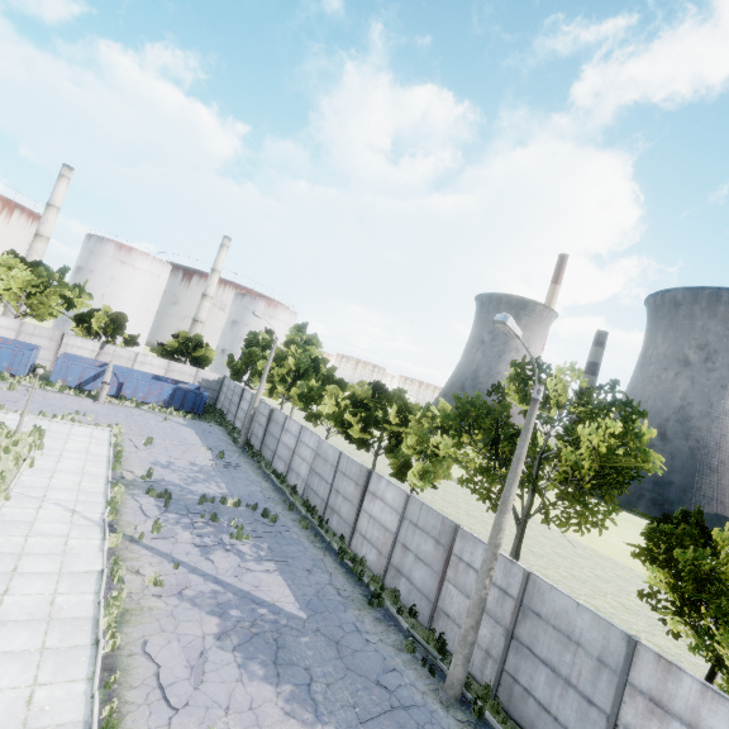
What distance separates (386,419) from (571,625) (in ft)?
60.9

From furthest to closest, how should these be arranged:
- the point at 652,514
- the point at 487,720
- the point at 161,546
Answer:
the point at 652,514
the point at 161,546
the point at 487,720

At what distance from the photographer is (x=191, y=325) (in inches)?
2842

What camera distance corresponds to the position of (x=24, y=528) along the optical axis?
42.9 feet

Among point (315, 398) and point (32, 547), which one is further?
point (315, 398)

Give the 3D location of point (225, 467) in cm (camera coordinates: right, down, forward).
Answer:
(-855, 638, 2537)

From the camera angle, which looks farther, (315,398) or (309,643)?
(315,398)

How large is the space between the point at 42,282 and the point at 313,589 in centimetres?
4081

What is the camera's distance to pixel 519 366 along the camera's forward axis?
16464mm

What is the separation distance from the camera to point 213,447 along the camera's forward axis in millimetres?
29206

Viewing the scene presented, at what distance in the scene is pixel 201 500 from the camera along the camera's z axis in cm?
1874

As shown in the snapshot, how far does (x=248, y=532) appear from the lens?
17.3m

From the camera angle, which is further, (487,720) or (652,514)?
(652,514)

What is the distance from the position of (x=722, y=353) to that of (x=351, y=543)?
3324 inches

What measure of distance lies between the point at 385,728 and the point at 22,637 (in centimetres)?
833

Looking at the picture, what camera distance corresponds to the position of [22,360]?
3165 centimetres

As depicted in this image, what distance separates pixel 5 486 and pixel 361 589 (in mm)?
13635

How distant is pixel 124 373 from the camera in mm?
35046

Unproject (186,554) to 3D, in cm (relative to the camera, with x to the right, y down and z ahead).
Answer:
(-616, 661, 1432)

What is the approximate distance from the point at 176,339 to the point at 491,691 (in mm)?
43862

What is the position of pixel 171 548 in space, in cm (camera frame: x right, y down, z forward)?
(-674, 644, 1444)

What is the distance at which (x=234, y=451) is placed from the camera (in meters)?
30.0

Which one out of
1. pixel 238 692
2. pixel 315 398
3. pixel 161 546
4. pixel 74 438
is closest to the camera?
pixel 238 692
